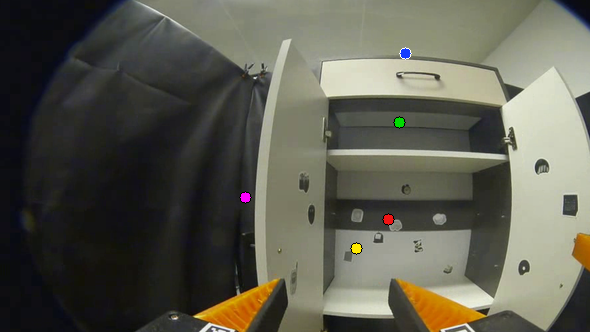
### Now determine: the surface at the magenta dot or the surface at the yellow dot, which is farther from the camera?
the surface at the magenta dot

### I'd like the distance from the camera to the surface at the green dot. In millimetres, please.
589 mm

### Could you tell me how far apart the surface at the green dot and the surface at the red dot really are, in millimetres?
353 mm

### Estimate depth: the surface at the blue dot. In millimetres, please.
1570 mm

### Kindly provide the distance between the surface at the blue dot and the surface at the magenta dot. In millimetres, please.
1960 mm

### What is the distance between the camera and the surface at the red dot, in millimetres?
600 mm

